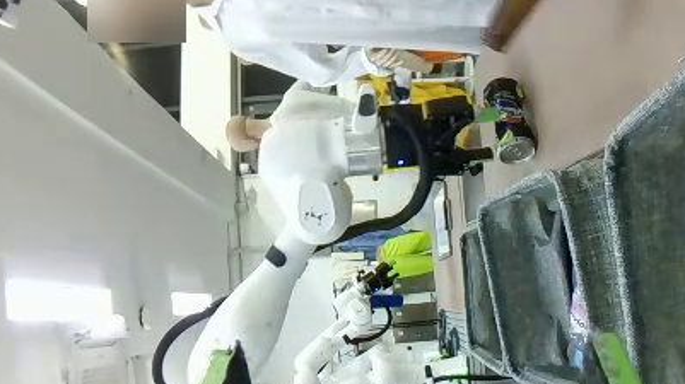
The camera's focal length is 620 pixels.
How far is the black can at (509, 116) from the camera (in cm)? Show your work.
Physical span ≈ 12.5 cm
Opposite edges: (500, 79), (520, 161)
Apparent span = √((520 − 500)² + (161 − 79)²) = 84 px
Depth = focal length × physical span ÷ apparent span = 620 × 12.5 ÷ 84 = 92.3 cm
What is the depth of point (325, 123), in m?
0.855
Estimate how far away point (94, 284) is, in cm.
291.2
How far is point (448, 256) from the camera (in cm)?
258.9
